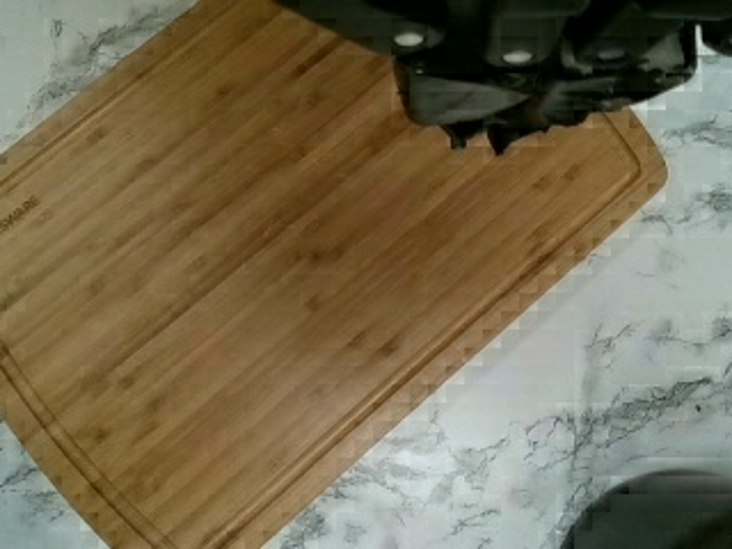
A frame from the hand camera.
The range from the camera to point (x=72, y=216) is 449 millimetres.
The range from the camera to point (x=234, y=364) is 431 millimetres.
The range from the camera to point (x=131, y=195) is 450 millimetres.
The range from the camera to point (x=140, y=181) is 451 millimetres.
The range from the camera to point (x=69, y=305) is 439 millimetres.
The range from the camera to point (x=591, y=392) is 440 millimetres.
